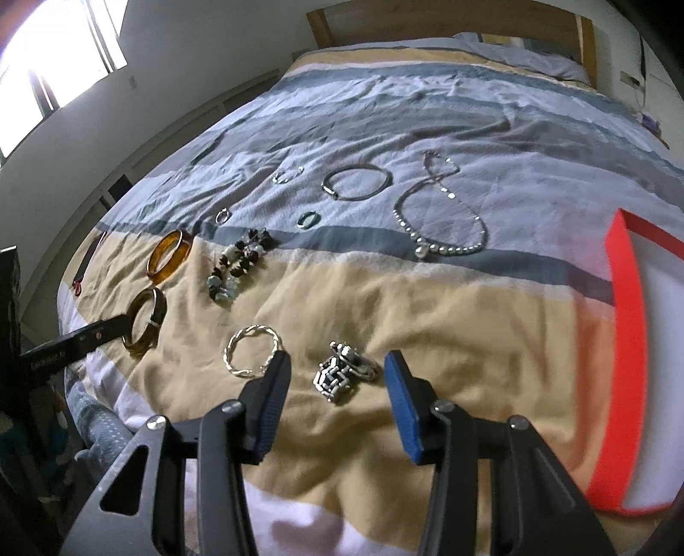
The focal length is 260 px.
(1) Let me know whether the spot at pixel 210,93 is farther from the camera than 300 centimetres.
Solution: No
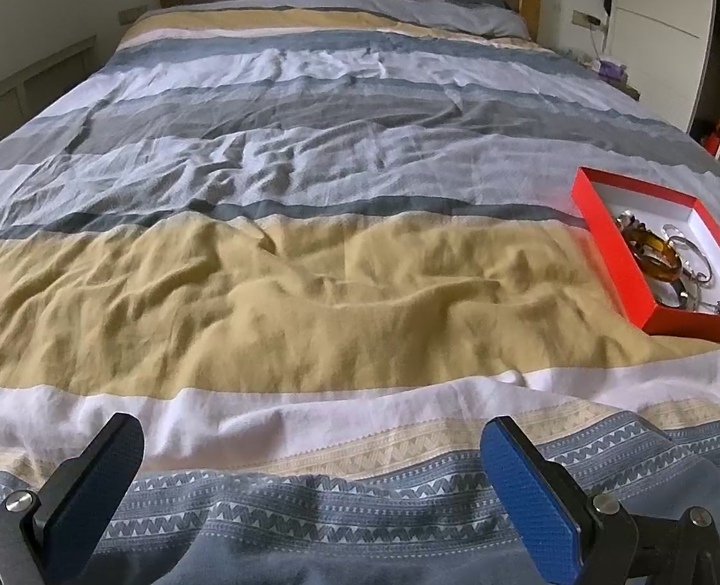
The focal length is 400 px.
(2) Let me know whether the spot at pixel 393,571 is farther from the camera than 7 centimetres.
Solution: Yes
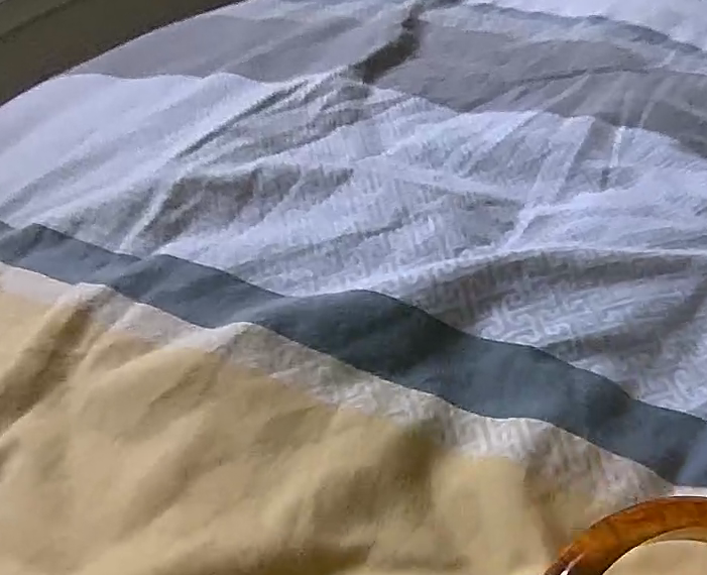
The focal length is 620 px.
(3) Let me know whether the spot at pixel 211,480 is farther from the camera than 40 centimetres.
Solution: No
